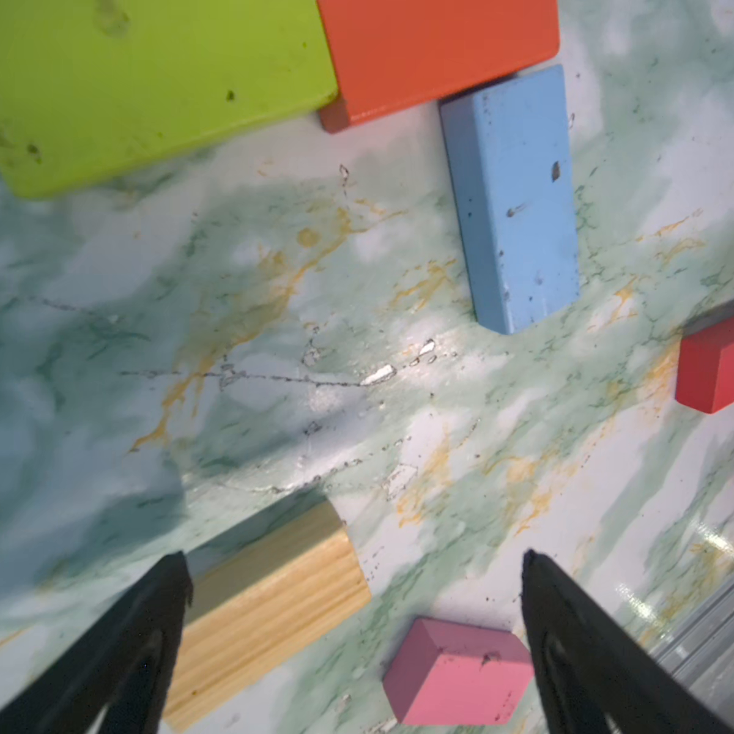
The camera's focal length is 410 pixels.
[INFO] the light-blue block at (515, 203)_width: 3 centimetres
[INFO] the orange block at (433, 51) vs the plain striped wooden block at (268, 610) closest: the orange block
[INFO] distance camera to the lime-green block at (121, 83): 7 centimetres
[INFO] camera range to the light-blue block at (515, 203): 11 centimetres
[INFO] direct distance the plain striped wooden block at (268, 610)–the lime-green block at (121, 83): 12 centimetres
